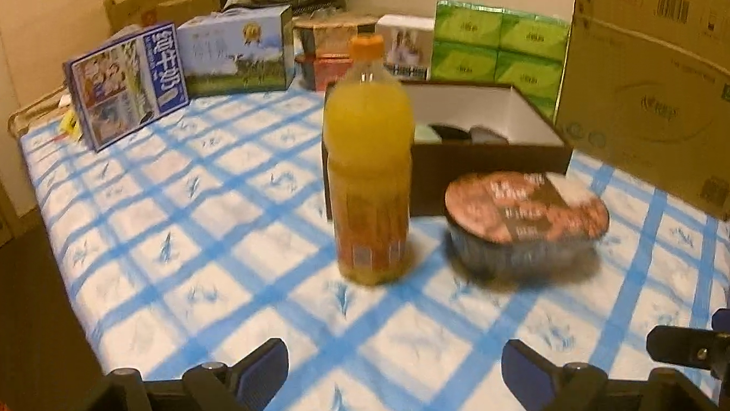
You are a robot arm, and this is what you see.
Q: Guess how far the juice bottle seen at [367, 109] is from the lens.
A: Approx. 348 mm
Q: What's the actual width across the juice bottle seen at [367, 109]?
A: Approx. 81 mm
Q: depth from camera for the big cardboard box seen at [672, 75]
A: Approx. 533 mm
